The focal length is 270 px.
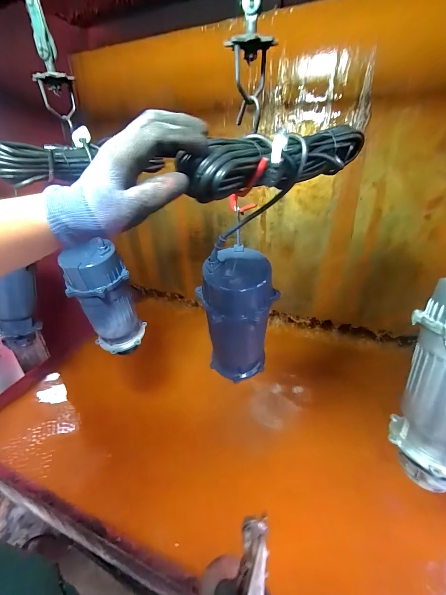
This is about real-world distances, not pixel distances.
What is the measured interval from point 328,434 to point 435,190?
3.361 feet

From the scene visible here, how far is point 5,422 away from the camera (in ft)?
3.777

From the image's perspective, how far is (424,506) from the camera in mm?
916

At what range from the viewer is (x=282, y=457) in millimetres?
1123

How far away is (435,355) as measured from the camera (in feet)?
1.491

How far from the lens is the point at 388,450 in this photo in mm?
1065

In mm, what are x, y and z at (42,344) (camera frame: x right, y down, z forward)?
(-1062, 272, 1557)

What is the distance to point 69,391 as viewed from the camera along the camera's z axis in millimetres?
1397

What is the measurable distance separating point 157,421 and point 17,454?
0.546 m

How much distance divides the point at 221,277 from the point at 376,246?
913 millimetres

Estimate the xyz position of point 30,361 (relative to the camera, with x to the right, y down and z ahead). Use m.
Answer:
(-1.154, 0.377, 1.593)

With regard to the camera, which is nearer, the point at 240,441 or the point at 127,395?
the point at 240,441

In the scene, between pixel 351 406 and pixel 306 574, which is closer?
pixel 306 574

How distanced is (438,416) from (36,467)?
1307 millimetres

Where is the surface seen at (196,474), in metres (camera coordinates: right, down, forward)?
(-0.110, 0.690, 1.081)

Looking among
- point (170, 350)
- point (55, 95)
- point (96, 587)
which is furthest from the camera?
point (170, 350)

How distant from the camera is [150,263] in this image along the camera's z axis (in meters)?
1.619

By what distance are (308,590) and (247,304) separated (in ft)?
2.958

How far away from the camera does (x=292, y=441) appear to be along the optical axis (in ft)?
3.834

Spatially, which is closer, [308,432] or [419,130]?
[419,130]

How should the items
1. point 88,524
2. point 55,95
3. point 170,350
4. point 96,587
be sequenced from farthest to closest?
point 170,350
point 96,587
point 88,524
point 55,95

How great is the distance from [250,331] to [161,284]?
126.6 centimetres

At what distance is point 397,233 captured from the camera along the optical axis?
1083 mm
